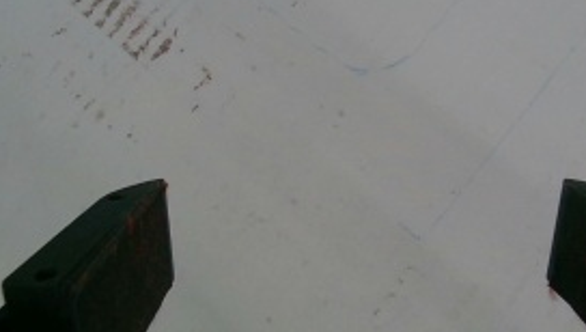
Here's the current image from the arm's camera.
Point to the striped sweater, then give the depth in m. I can't answer that: there isn't a striped sweater in the photo.
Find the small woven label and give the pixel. I can't answer that: there isn't a small woven label in the photo.
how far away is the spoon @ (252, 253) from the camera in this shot I can't spot any spoon.
